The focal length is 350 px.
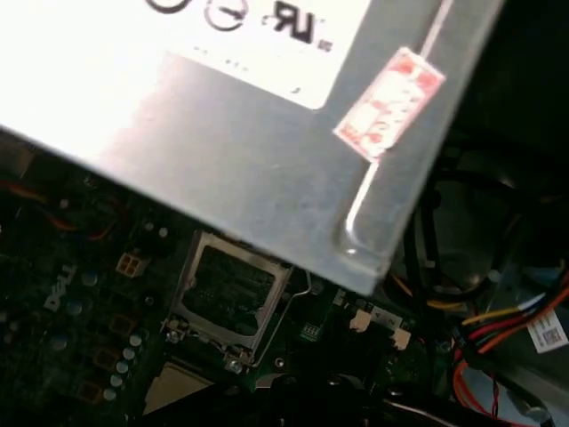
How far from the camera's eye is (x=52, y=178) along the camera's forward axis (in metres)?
0.177

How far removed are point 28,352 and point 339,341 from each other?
0.161m

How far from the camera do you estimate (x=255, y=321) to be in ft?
0.600

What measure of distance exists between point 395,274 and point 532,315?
0.059m

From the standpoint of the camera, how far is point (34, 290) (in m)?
0.182

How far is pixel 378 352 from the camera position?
0.174 meters

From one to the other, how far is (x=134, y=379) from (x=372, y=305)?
128mm

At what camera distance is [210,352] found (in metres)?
0.180

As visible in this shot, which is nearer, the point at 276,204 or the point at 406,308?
the point at 276,204

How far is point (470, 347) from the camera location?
0.144 m

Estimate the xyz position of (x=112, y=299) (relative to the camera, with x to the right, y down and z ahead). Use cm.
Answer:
(-9.0, 4.2, 18.2)

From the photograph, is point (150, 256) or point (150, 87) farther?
point (150, 256)

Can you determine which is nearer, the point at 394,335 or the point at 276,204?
the point at 276,204

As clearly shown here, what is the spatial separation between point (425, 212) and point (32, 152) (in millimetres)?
199

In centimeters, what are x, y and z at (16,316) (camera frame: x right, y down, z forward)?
(-13.4, 4.9, 17.3)

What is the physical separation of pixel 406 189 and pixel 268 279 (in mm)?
147

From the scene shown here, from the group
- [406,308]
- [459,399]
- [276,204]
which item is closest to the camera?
[276,204]

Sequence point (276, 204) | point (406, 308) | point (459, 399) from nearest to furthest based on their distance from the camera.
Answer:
1. point (276, 204)
2. point (459, 399)
3. point (406, 308)

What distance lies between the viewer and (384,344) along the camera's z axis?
0.171m

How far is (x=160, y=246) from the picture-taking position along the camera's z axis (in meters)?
0.183

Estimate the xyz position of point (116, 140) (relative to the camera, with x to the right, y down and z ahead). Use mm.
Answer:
(-22, -10, 45)

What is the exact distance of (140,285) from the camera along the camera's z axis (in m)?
0.183
